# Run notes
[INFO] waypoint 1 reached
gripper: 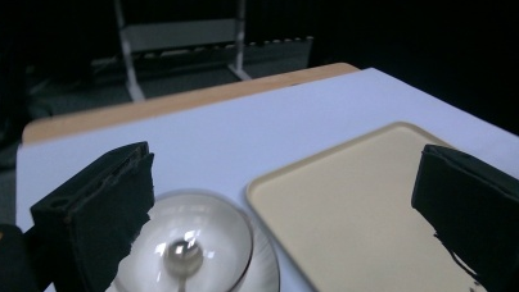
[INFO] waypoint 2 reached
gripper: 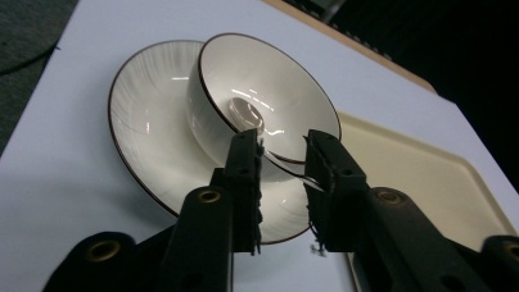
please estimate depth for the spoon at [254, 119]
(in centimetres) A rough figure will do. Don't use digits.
Twenty-two centimetres
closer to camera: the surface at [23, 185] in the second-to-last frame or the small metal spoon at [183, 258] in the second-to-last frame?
The small metal spoon at [183, 258] in the second-to-last frame
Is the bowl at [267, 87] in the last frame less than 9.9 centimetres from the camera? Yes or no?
No
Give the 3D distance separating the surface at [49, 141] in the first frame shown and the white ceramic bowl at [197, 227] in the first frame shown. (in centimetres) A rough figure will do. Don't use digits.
Thirty centimetres
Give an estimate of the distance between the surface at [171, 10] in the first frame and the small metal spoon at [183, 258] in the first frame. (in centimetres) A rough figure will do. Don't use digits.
One hundred ninety-five centimetres
